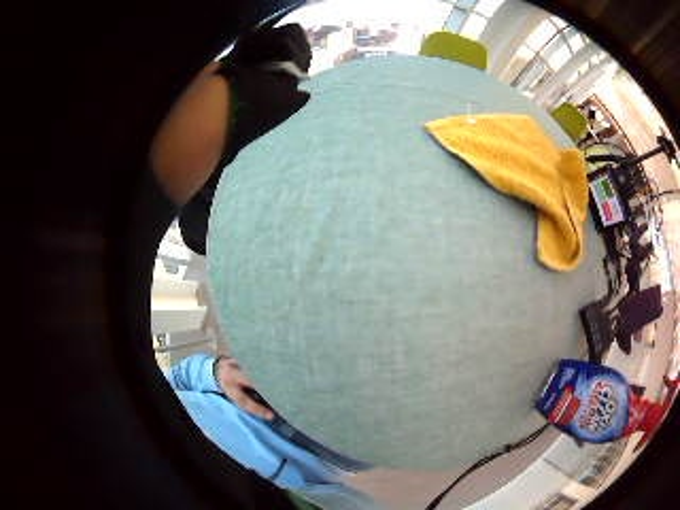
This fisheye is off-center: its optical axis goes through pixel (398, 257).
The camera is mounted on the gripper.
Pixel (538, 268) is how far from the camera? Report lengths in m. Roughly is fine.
0.16 m.
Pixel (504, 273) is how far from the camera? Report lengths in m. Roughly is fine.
0.15 m.
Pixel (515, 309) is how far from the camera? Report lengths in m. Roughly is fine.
0.15 m.
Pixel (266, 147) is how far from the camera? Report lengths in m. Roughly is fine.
0.14 m.
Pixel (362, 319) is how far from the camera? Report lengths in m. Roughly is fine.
0.13 m.
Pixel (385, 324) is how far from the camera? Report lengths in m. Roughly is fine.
0.13 m.
